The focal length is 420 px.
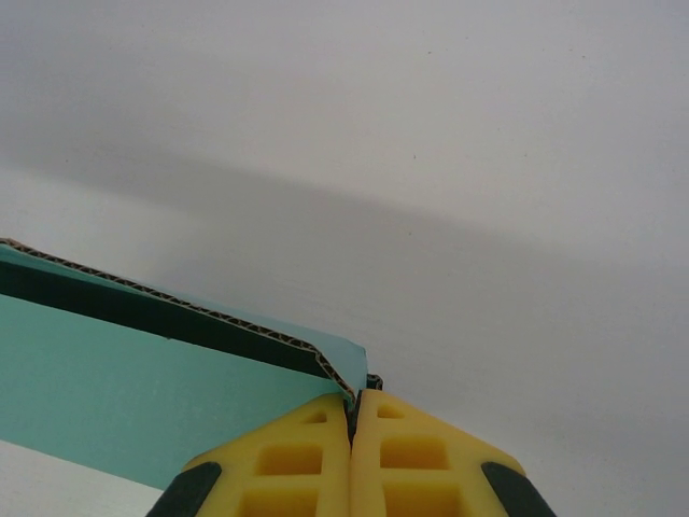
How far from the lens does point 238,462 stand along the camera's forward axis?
0.064 metres

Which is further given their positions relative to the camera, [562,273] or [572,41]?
[572,41]

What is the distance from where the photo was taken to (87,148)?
279mm

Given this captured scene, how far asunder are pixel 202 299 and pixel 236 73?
6.32 inches

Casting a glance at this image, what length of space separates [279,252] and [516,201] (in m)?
0.139

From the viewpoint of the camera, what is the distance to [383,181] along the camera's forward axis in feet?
0.829

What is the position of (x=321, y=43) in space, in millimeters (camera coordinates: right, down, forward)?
(-18, -150, 293)

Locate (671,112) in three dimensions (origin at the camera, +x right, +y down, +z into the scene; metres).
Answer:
(0.197, -0.088, 0.253)

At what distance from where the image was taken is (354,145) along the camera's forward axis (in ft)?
0.862

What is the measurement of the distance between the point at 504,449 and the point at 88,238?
10.30 inches

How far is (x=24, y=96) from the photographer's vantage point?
300 millimetres

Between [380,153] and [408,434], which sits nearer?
[408,434]

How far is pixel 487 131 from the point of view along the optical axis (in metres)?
0.258

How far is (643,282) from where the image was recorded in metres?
0.220

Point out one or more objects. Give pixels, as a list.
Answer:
- box [109, 389]

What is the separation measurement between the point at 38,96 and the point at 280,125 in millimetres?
183

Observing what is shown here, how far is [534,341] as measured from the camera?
215mm

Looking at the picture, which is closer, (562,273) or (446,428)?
(446,428)
